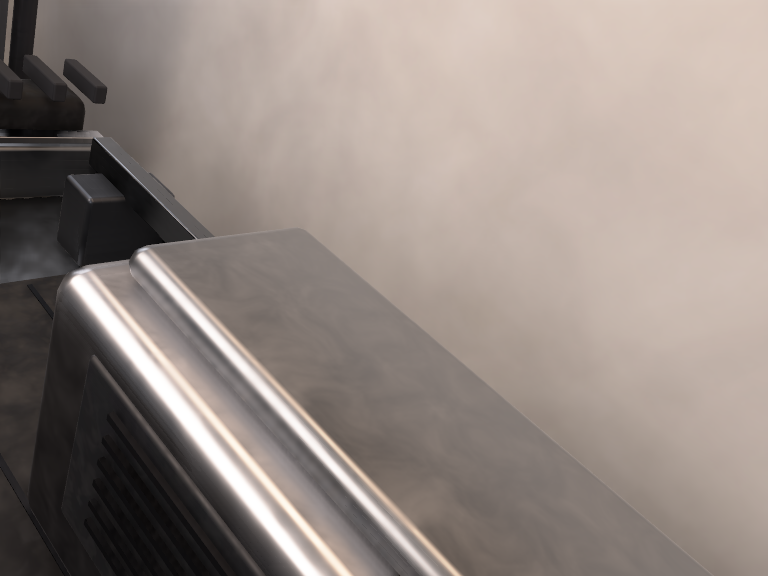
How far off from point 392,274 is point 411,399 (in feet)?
3.266

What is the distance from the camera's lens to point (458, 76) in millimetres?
1388

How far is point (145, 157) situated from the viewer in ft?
7.243

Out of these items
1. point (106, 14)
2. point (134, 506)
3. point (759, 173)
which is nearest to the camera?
point (134, 506)

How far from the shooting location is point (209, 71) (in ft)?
6.291

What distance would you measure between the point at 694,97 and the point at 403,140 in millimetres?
622

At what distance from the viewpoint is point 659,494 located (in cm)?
125.3

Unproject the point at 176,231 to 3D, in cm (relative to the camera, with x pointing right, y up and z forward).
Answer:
(-35.8, 9.8, 114.3)

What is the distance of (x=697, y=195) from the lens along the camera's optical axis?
112.6cm

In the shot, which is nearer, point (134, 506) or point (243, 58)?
point (134, 506)

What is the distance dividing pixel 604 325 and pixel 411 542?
89.8cm

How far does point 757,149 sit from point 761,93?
0.283ft

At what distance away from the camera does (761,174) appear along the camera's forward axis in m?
1.059

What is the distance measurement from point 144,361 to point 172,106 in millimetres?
1664

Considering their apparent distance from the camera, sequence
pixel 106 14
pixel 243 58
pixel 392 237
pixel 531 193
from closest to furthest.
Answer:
pixel 531 193 → pixel 392 237 → pixel 243 58 → pixel 106 14

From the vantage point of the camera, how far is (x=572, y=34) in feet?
4.000

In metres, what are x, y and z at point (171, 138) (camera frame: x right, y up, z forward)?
(-0.672, 0.473, 2.094)

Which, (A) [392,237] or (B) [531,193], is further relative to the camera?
(A) [392,237]

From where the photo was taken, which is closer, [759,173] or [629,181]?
[759,173]

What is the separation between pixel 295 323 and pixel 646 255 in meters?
0.796

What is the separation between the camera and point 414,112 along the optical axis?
58.08 inches

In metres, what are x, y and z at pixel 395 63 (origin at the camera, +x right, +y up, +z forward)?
(0.026, 0.505, 1.487)

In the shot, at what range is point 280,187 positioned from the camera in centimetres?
180.1
